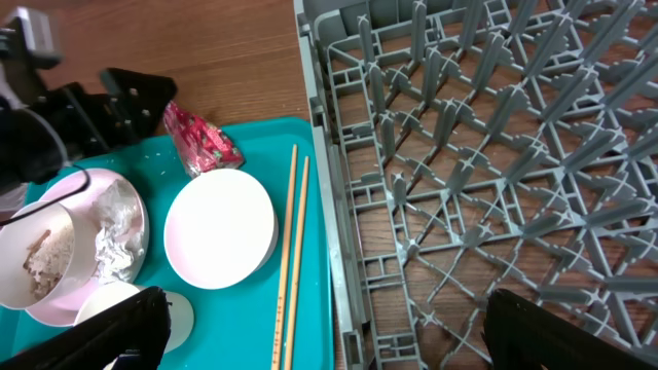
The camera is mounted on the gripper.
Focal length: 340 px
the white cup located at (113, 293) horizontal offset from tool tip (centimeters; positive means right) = -19.2
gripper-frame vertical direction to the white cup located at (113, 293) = down
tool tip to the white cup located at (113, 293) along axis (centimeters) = 15.6
